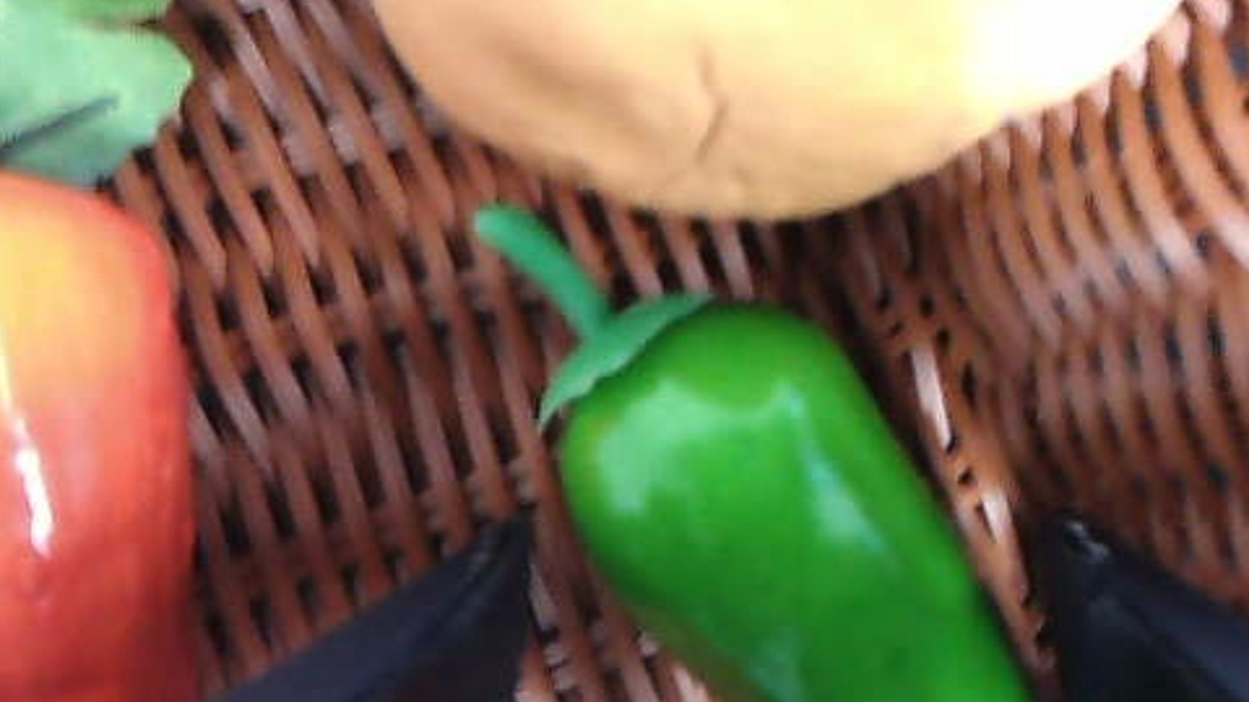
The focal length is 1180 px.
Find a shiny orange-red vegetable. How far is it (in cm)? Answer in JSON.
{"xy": [42, 474], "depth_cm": 10.7}
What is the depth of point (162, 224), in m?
0.14
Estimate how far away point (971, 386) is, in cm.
14.7
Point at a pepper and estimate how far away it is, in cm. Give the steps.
Pixel: (810, 612)
Endpoints: (674, 656), (933, 495)
Size in the image = √((933 − 674)² + (656 − 495)²) = 305 px
Actual size ≈ 3.1 cm
Depth = focal length × actual size / size in the image = 1180 × 3.1 / 305 = 12.0 cm
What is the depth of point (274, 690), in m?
0.09
